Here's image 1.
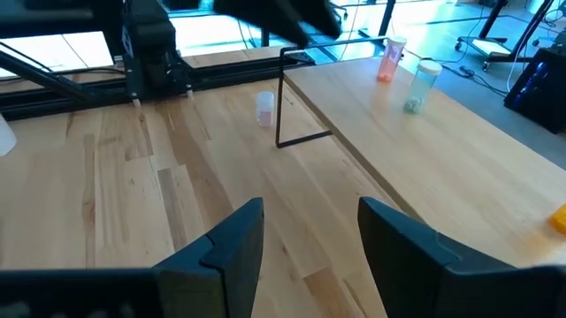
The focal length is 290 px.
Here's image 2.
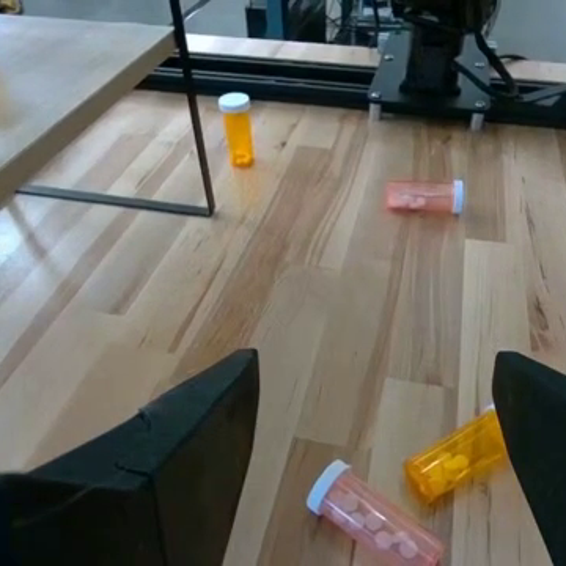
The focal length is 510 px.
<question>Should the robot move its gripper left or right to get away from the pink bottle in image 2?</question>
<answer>left</answer>
